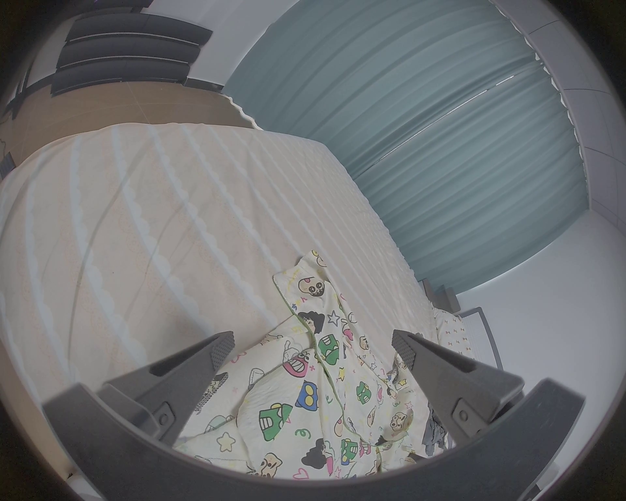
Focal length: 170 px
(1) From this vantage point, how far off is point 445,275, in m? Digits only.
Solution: 1.53
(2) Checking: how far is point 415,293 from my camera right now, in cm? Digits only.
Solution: 102
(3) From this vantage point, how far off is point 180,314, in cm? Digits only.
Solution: 15
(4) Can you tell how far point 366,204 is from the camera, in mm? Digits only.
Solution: 1061
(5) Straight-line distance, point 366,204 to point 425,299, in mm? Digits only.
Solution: 932
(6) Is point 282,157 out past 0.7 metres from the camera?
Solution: no
